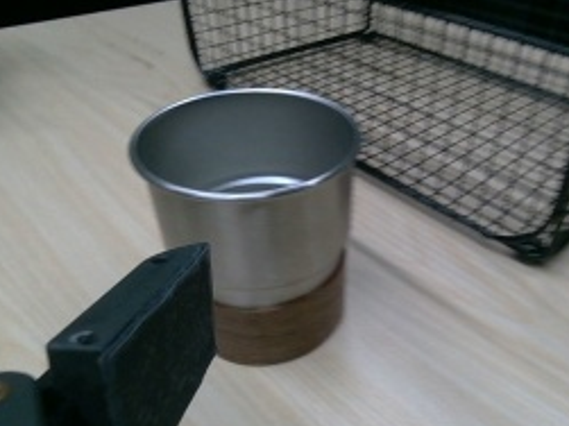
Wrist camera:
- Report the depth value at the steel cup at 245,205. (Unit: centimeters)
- About 14.8 centimeters.
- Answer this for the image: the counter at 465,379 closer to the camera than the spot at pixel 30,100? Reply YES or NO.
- YES.
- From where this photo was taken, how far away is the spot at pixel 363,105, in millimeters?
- About 390 millimeters.
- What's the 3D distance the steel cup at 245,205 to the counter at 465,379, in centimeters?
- About 11.2 centimeters.
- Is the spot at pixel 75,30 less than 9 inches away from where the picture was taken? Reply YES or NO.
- NO.
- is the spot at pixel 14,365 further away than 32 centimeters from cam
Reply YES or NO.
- NO.
